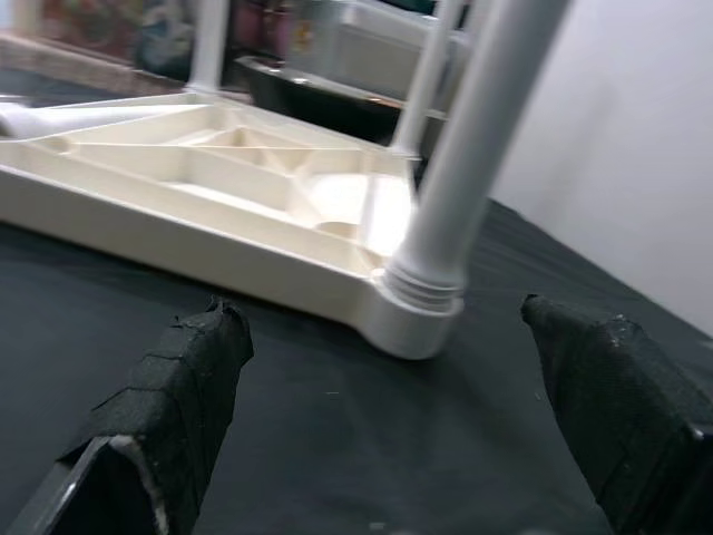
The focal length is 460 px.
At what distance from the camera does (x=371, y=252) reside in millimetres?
295

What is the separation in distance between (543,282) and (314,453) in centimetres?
34.5

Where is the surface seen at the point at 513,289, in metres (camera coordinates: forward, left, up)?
(0.411, -0.136, -0.022)

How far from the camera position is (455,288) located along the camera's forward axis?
9.99 inches

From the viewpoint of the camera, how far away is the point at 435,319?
249mm

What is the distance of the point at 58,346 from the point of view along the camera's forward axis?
19.7 cm

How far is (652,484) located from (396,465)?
134mm

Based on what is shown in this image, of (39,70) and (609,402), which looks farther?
(39,70)

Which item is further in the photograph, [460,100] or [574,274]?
[574,274]

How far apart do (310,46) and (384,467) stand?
2.666ft

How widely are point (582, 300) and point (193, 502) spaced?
429 millimetres

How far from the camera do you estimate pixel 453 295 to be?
0.254m

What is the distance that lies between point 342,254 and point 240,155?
0.207m

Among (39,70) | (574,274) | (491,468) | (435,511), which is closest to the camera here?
(435,511)

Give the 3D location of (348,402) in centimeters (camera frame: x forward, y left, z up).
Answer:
(21.3, 0.7, -6.5)

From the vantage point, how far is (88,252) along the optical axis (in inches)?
10.73

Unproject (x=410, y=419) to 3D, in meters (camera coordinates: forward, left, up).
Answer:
(0.213, -0.023, -0.073)

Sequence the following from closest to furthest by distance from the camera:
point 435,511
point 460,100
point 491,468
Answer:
1. point 435,511
2. point 491,468
3. point 460,100

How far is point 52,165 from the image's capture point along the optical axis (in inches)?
11.71

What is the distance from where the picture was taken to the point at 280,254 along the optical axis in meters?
0.268

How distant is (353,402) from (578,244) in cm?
52.4

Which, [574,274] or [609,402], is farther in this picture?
[574,274]

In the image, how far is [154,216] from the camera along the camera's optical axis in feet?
0.868
